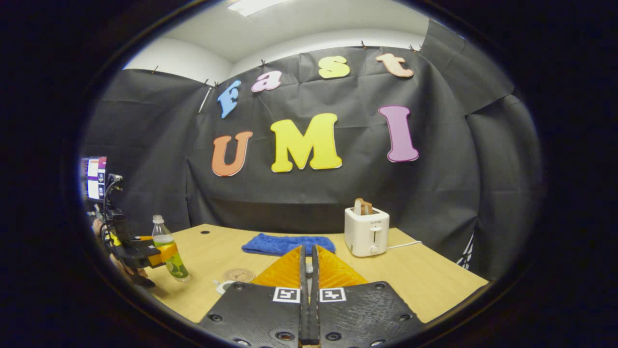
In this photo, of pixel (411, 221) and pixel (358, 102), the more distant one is pixel (358, 102).
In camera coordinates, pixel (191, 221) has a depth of 91.3 cm.
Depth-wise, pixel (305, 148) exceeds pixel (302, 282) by 69.7 cm.
